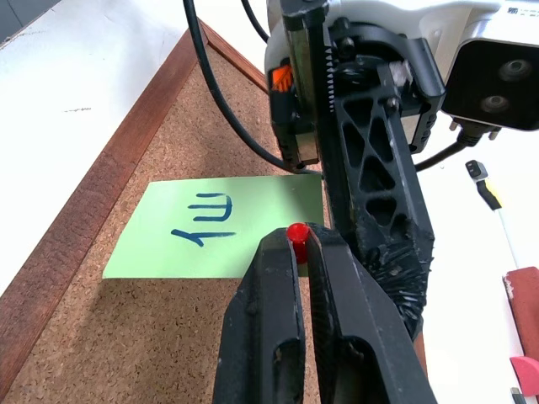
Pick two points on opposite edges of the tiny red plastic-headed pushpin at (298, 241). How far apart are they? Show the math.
Actual size ≈ 1.1 cm
Edge pixels: (298, 223), (298, 263)
Apparent size = 263 - 223 = 40 px
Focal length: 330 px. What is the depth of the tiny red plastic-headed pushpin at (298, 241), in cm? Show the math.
Depth = focal length * actual size / apparent size = 330 * 1.1 / 40 = 9.1 cm
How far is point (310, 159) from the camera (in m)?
0.136
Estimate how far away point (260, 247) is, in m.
0.086
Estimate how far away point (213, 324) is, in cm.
16.3
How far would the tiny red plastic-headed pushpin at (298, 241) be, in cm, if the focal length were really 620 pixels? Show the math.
Depth = focal length * actual size / apparent size = 620 * 1.1 / 40 = 17.1 cm
